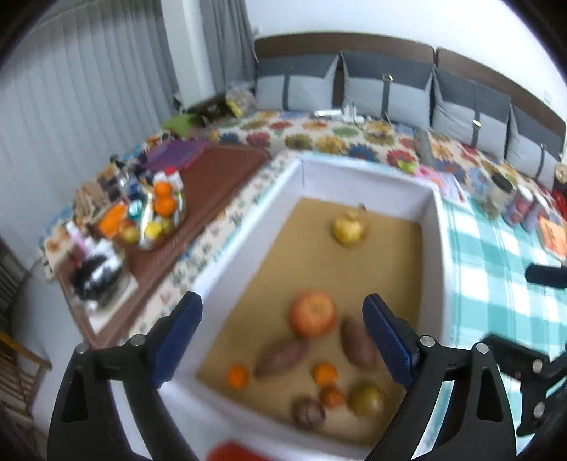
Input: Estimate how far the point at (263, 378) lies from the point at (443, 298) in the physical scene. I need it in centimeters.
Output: 26.2 cm
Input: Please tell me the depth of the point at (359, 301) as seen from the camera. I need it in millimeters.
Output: 318 mm
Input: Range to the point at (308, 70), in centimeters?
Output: 108.3 cm
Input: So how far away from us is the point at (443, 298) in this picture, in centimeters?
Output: 21.7 cm
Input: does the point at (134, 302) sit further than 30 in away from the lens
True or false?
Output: false
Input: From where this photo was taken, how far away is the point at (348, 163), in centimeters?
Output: 41.9 cm
